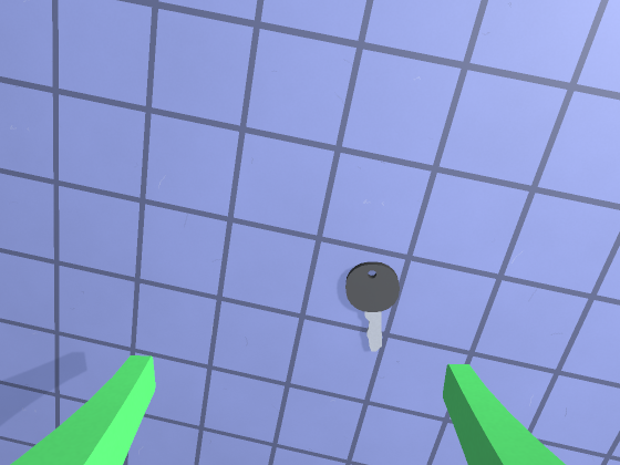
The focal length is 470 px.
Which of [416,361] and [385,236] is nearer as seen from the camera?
[385,236]

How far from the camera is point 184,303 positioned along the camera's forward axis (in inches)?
9.06

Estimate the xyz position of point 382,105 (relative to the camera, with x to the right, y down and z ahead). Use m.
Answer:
(0.030, -0.051, 0.190)

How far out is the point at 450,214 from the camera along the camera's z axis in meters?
0.203

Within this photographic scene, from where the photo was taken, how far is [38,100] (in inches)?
7.94

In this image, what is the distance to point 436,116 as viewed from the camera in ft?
0.621

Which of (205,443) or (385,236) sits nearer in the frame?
(385,236)

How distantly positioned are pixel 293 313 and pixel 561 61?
155 millimetres

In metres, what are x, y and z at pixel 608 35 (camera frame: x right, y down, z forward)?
(0.111, -0.073, 0.174)

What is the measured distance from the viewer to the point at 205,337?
236mm

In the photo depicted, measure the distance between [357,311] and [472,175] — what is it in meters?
0.081

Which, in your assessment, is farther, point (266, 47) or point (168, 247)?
point (168, 247)

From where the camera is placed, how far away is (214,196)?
0.209 m

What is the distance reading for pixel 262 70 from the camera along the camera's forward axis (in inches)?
7.44

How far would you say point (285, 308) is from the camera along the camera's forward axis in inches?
8.89

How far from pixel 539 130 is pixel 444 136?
1.46 inches

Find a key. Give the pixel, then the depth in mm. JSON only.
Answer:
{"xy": [372, 296], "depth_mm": 216}

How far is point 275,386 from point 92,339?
9.9 cm
